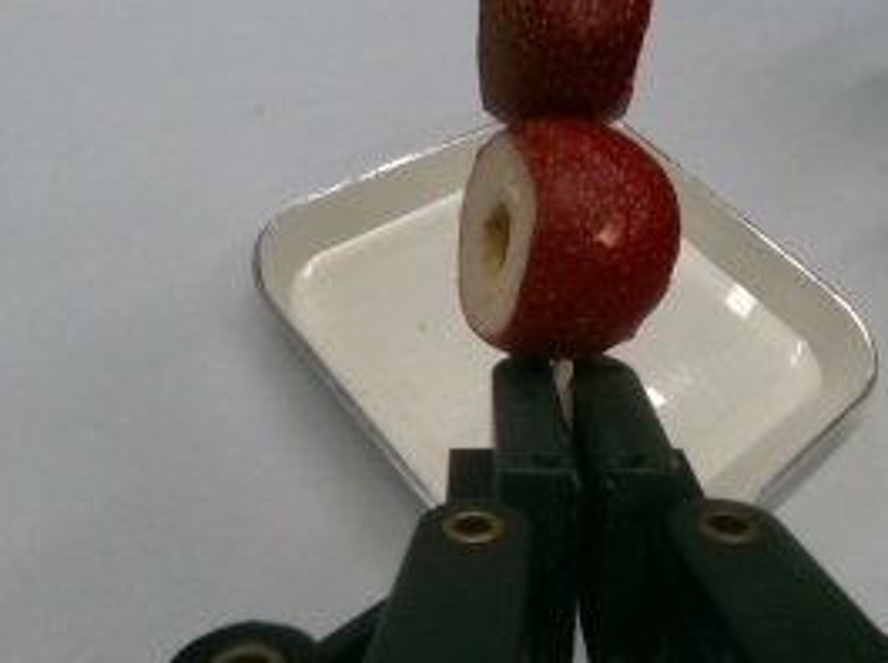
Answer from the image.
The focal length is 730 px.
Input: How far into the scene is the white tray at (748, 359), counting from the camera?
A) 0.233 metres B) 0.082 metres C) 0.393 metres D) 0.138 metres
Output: A) 0.233 metres
